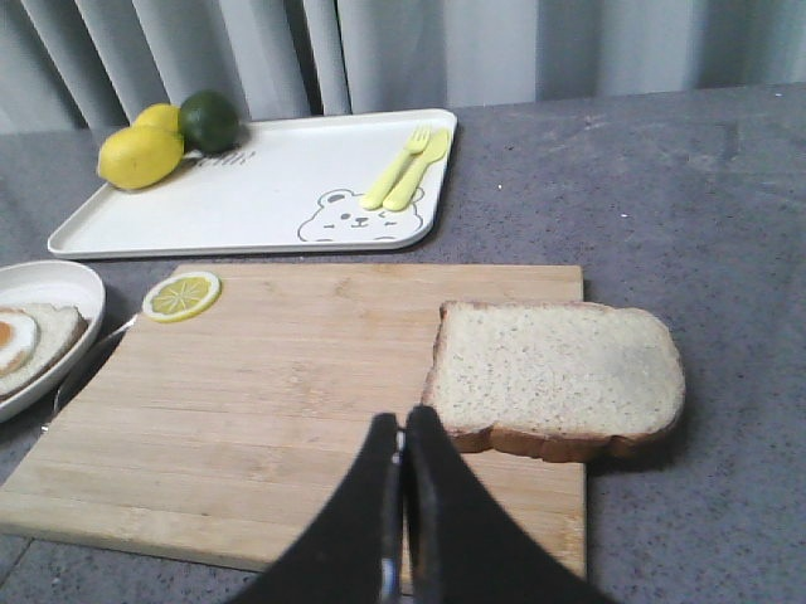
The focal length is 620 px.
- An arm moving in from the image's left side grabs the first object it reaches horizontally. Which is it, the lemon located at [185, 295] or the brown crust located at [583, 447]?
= the lemon
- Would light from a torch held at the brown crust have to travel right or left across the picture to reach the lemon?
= left
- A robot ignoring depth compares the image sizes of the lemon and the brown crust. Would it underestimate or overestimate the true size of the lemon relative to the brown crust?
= underestimate
